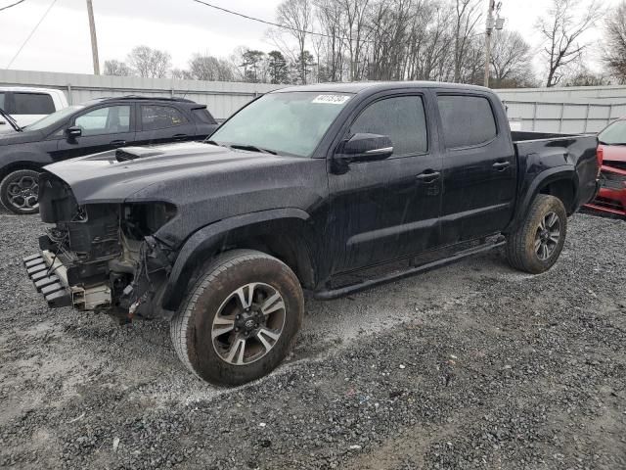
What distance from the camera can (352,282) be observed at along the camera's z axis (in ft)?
12.2

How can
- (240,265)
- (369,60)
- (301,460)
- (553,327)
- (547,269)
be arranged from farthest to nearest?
(369,60) → (547,269) → (553,327) → (240,265) → (301,460)

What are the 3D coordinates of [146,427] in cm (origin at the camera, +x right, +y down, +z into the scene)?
(-91, 105, 262)

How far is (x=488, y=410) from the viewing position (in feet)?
9.17

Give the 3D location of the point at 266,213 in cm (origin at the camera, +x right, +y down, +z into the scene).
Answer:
(-28, -13, 290)

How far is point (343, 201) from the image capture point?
3266 mm

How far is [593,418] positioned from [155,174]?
2.88 meters

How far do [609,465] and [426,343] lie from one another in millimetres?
1400

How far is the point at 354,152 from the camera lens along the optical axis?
10.3ft

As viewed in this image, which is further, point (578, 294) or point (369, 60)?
point (369, 60)

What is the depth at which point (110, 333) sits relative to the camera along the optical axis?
3654 mm

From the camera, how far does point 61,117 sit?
7430 mm

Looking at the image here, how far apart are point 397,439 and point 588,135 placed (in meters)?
4.40

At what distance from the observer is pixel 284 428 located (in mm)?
2633

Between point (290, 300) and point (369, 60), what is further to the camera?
point (369, 60)

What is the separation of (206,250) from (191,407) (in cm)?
93

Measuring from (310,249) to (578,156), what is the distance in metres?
3.53

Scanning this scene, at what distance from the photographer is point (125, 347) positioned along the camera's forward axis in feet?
11.4

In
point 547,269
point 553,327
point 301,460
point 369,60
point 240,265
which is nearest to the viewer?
point 301,460

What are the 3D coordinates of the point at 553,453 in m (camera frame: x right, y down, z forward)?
(1.23, 1.12, 2.45)

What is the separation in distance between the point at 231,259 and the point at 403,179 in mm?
1473

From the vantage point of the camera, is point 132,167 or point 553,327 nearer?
point 132,167

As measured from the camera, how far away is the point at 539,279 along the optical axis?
4.93m
